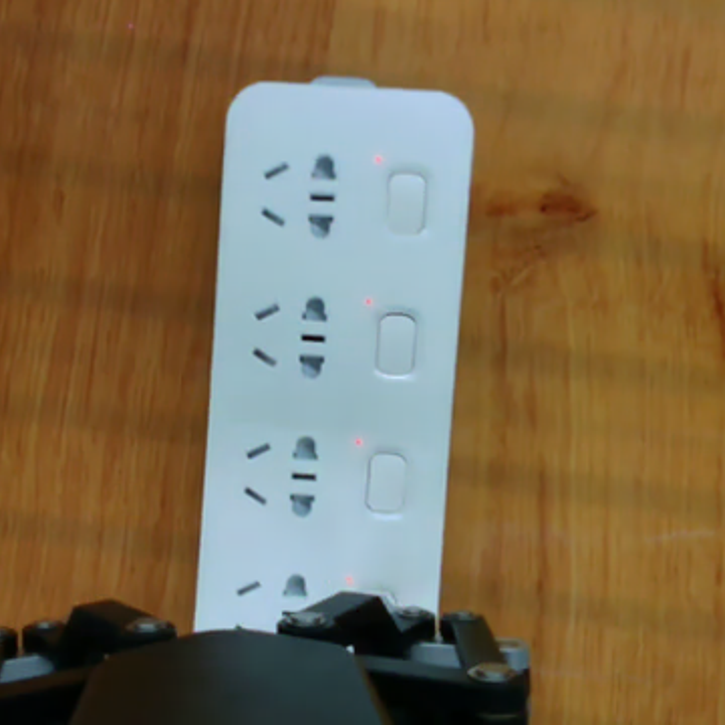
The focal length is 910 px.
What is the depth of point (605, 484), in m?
0.301
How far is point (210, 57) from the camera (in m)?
0.298
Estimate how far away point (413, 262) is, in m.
0.272
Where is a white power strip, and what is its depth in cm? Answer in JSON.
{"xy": [349, 152], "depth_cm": 27.0}
